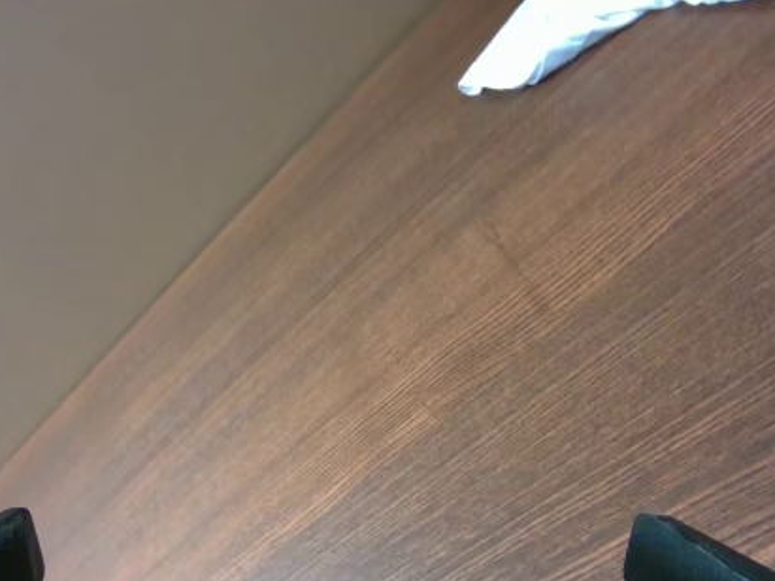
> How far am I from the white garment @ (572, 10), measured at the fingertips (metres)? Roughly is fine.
~0.38 m
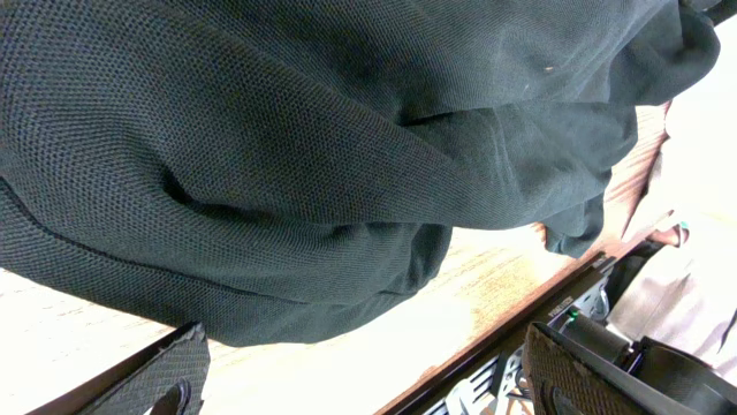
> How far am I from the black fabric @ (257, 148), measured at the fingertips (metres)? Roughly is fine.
~0.05 m
